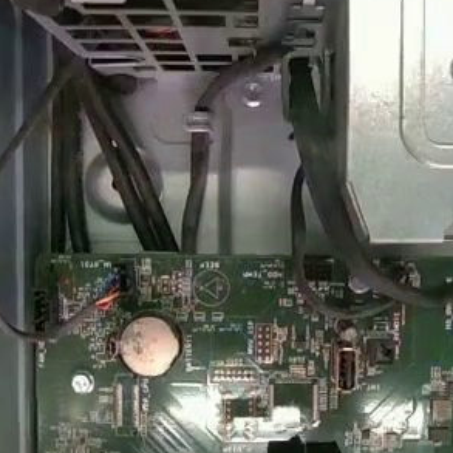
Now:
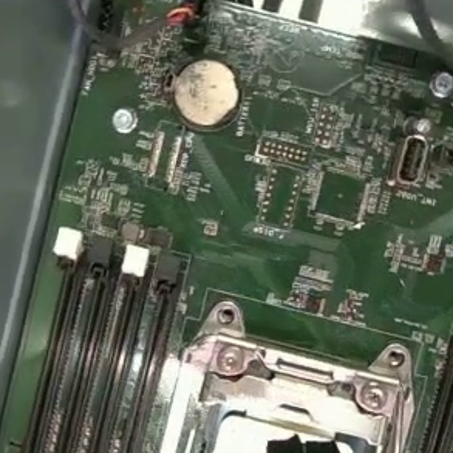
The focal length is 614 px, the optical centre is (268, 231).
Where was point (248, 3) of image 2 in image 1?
[167, 239]
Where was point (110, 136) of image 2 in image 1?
[73, 399]
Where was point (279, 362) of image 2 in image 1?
out of view
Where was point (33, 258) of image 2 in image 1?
out of view
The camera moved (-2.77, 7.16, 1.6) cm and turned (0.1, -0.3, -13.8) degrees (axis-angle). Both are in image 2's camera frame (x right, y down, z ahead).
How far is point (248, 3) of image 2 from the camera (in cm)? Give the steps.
Match in image 1: (167, 239)
Lens distortion: small
With the camera's turn undone = (167, 239) rotated by (-0.1, 0.3, 13.8) degrees = (171, 216)
Shift in y = 216 - 3 = 213 px
Pixels from centre = 216 - 231 = -15 px
Depth = (focal length * move down - pixels from centre * move ahead) / shift = (614 * 7.16 - (-15) * 1.6) / 213 = (4396.24 - (-24)) / 213 = 4420.24 / 213 = 20.8 cm
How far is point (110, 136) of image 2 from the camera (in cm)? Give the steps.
Match in image 1: (73, 399)
Lens distortion: small
With the camera's turn undone = (73, 399) rotated by (-0.1, 0.3, 13.8) degrees = (42, 349)
Shift in y = 349 - 136 = 213 px
Pixels from centre = 349 - 231 = 118 px
Depth = (focal length * move down - pixels from centre * move ahead) / shift = (614 * 7.16 - 118 * 1.6) / 213 = (4396.24 - 188.8) / 213 = 4207.44 / 213 = 19.8 cm
